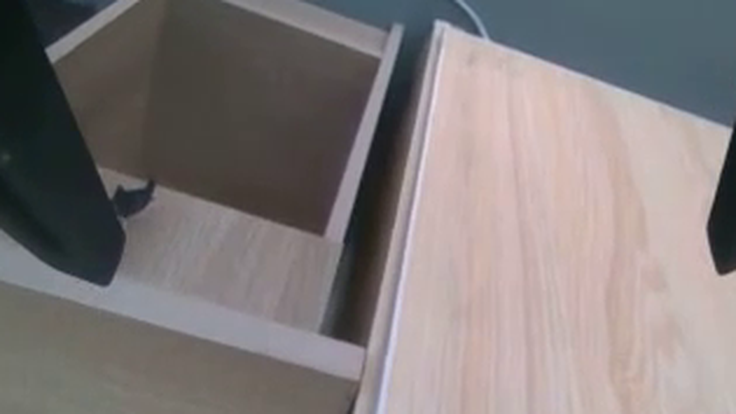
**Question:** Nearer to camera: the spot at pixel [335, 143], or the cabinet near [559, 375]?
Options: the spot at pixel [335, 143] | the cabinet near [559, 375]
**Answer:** the cabinet near [559, 375]

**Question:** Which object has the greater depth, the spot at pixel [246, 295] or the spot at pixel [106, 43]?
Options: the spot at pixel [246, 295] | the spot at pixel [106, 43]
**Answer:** the spot at pixel [106, 43]

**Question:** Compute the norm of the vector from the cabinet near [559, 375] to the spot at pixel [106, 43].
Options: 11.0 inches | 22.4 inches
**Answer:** 22.4 inches

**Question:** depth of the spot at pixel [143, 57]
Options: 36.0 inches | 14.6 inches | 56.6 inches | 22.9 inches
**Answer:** 36.0 inches

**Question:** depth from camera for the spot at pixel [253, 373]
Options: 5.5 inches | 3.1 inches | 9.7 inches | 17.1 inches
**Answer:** 17.1 inches

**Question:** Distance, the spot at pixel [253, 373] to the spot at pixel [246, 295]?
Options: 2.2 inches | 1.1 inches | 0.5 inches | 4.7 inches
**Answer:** 2.2 inches

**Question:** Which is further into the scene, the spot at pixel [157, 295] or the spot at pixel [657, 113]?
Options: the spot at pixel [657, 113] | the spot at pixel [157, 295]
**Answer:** the spot at pixel [657, 113]

